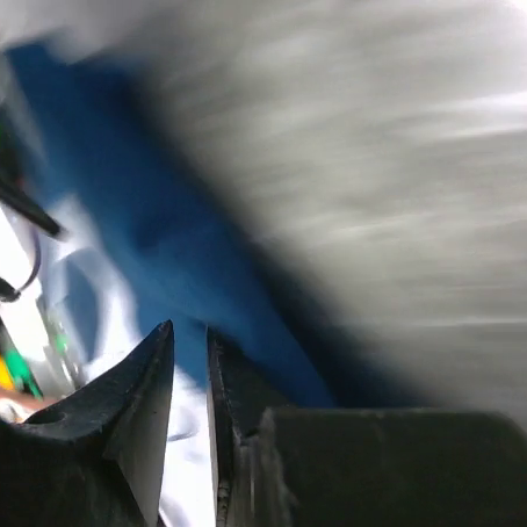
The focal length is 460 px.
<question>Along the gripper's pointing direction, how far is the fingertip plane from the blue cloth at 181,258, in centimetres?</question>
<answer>About 1.9 cm</answer>
